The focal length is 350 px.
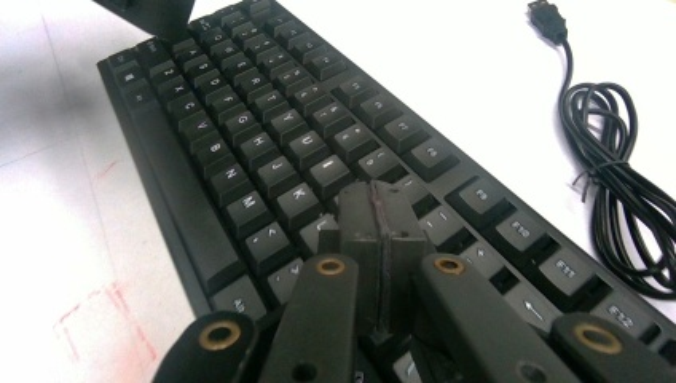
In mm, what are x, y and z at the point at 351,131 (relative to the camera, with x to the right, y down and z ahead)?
(7, -27, 161)

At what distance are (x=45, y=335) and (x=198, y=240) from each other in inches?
2.86

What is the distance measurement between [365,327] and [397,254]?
0.060 ft

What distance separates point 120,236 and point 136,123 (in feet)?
0.20

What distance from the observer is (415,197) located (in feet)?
0.45

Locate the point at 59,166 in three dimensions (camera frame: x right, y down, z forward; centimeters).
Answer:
(-15.5, -1.3, 19.2)

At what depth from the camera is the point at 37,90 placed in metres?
0.23

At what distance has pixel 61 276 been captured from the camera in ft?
0.50

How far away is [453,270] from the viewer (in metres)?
0.07

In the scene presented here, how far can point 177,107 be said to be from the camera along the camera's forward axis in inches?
7.28

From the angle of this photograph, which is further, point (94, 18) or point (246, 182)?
point (94, 18)

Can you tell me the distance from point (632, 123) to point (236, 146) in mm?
192

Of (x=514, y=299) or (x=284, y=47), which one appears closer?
(x=514, y=299)

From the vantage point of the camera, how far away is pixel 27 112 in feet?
0.73

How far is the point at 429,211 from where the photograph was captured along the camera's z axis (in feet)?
0.45

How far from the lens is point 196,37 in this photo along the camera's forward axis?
22.6cm

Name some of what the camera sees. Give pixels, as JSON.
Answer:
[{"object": "coiled black cable", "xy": [611, 184]}]

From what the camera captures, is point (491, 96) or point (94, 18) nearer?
point (491, 96)
